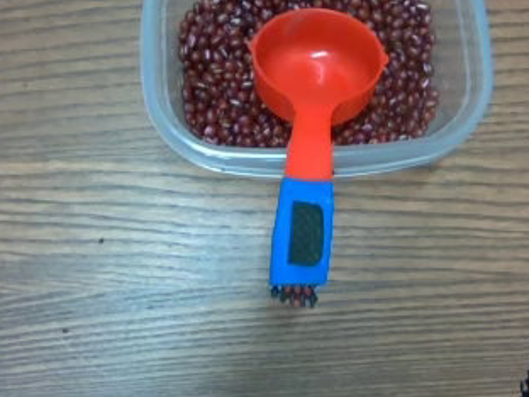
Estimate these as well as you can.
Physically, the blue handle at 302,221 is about 4.3 centimetres in length.
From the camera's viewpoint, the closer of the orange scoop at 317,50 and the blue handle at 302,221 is the blue handle.
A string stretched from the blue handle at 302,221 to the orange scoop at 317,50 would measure 11.4 centimetres.
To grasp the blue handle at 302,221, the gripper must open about 2.3 centimetres.
